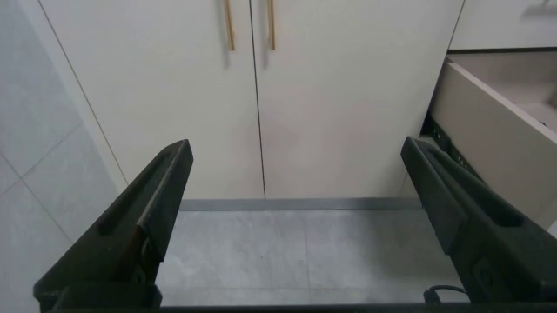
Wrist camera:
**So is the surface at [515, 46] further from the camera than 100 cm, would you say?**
No.

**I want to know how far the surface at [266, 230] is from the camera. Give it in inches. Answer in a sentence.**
Seen from the camera, the surface at [266, 230] lies at a depth of 36.1 in.

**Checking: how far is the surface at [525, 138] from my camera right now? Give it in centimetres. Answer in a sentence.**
The z-distance from the camera to the surface at [525, 138] is 43.7 cm.

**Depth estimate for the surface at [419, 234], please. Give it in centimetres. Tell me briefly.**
The surface at [419, 234] sits 89.9 cm from the camera.

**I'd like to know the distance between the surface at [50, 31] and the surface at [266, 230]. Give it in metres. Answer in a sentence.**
The segment joining the surface at [50, 31] and the surface at [266, 230] has a length of 0.732 m.

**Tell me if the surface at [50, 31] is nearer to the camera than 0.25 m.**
No.

